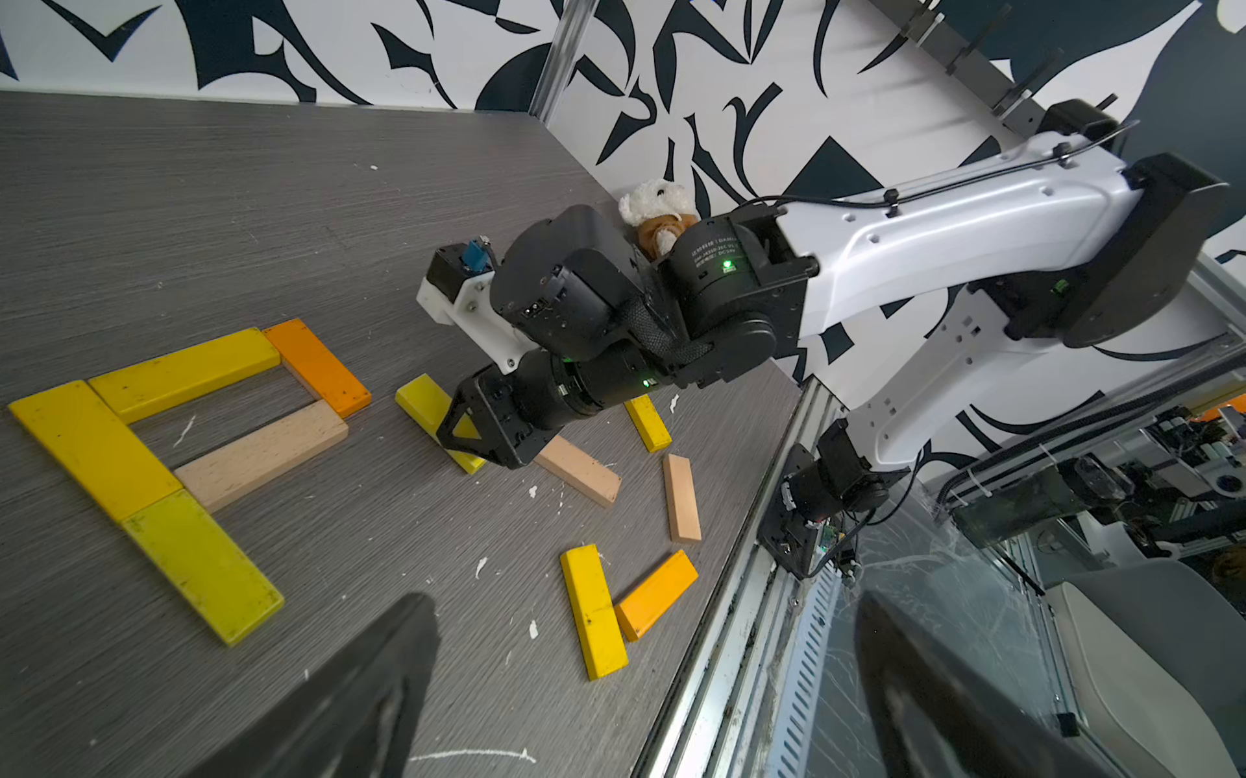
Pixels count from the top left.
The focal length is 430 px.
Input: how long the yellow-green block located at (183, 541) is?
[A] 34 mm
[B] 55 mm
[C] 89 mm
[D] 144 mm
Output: C
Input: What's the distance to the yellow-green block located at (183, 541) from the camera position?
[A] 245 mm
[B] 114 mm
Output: A
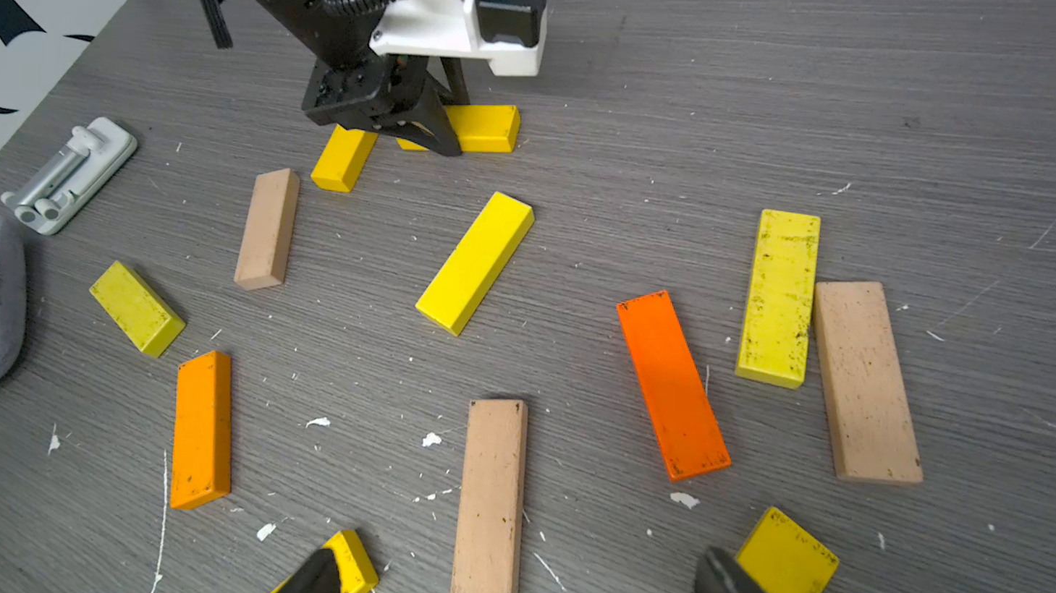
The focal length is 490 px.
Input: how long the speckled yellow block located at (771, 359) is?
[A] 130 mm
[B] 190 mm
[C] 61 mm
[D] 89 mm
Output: D
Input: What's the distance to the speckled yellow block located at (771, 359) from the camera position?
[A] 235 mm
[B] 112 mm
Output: A
